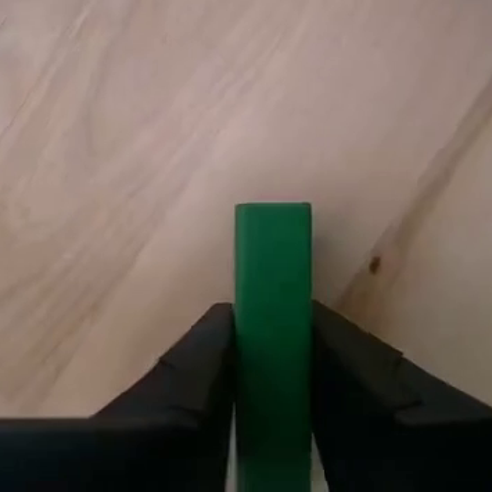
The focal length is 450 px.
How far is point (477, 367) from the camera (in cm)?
10.5
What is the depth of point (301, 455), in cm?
8.4
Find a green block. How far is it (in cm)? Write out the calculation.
Pixel: (270, 313)
Opposite edges: (237, 347), (311, 347)
Span in the image = 311 − 237 = 74 px
True span ≈ 1.4 cm
Distance = focal length × true span ÷ span in the image = 450 × 1.4 ÷ 74 = 8.5 cm
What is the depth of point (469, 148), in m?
0.102
